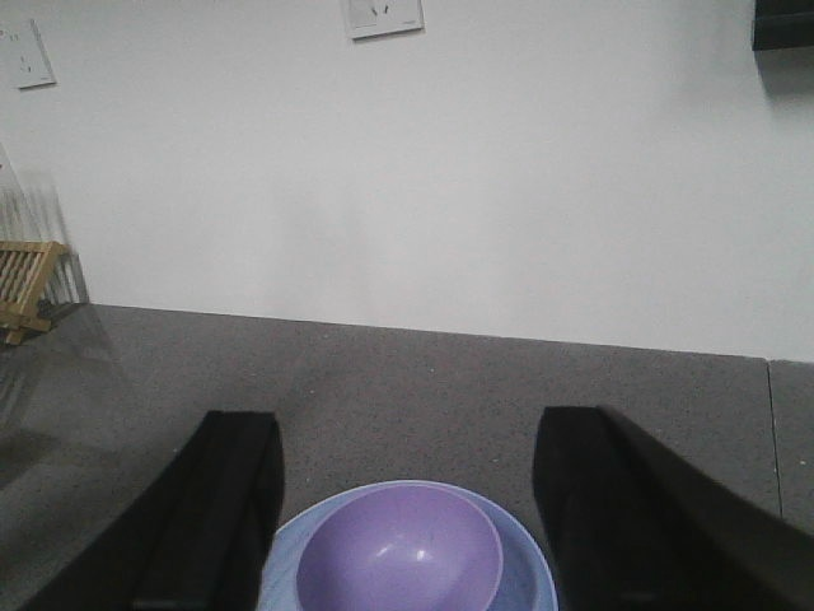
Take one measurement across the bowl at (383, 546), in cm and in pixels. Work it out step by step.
Real size: about 13.3 cm
Edge pixels: (305, 546), (501, 546)
Size in the image = 501 - 305 = 196 px
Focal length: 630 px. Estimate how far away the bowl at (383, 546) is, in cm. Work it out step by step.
Distance = focal length * real size / size in the image = 630 * 13.3 / 196 = 42.8 cm
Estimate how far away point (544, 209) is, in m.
0.678
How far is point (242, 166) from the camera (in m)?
0.826
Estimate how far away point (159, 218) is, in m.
0.936
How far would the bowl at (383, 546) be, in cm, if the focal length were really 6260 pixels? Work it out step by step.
Distance = focal length * real size / size in the image = 6260 * 13.3 / 196 = 424.8 cm
